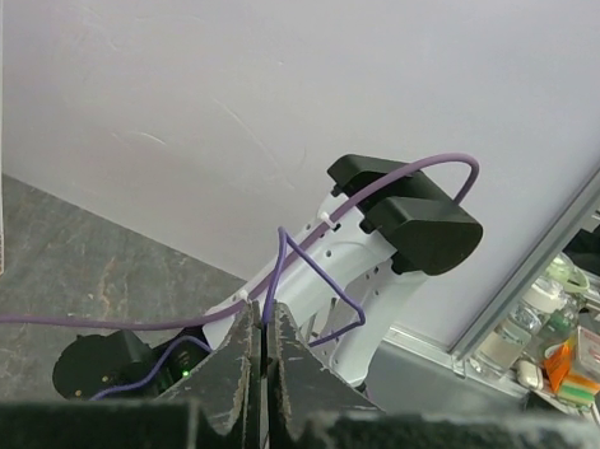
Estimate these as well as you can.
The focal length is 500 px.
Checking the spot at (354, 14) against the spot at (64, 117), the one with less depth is the spot at (354, 14).
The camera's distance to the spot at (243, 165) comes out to 84.2 cm.
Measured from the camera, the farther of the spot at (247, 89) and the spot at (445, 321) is the spot at (445, 321).
